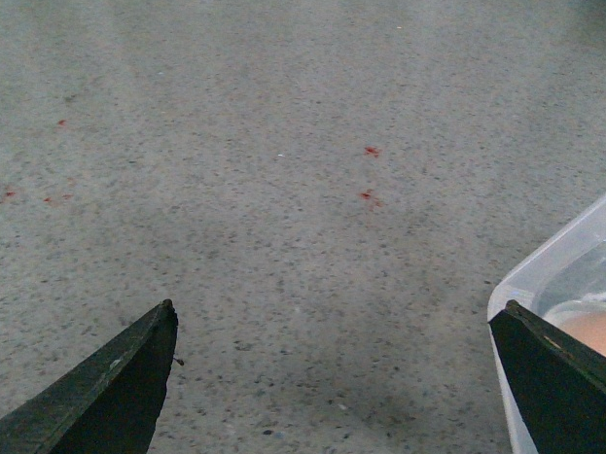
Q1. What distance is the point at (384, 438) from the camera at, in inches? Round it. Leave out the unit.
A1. 7

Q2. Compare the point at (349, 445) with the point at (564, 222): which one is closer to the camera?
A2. point at (349, 445)

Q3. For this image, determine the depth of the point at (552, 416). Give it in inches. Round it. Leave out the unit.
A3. 3

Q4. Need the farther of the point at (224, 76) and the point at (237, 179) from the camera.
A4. point at (224, 76)

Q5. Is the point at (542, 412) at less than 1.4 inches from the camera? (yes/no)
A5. no

